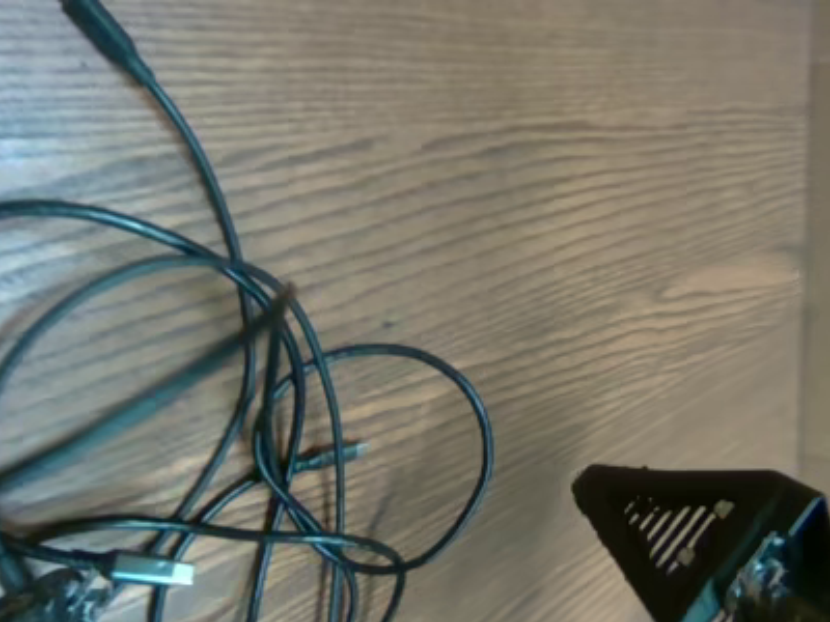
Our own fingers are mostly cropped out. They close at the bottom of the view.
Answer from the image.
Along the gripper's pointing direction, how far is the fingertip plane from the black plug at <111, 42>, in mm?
Roughly 193 millimeters.
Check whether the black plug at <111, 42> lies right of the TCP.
No.
